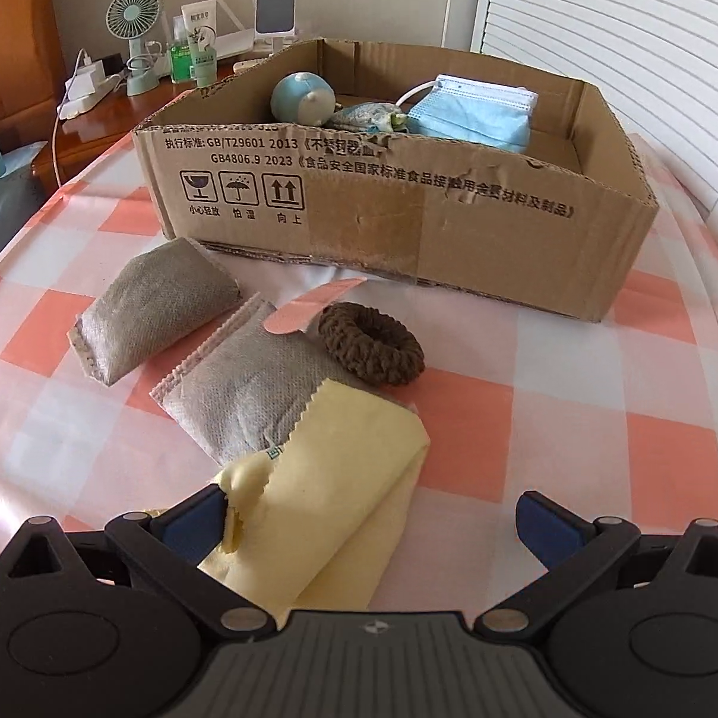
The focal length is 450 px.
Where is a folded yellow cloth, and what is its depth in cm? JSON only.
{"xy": [331, 516], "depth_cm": 12.4}
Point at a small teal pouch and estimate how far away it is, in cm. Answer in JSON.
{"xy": [366, 117], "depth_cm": 26.8}
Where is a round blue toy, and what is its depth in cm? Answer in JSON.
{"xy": [302, 98], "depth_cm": 26.0}
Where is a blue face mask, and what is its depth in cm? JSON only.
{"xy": [474, 116], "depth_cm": 25.5}
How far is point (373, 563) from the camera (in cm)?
12.6
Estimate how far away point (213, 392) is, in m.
0.16
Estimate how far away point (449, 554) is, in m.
0.15
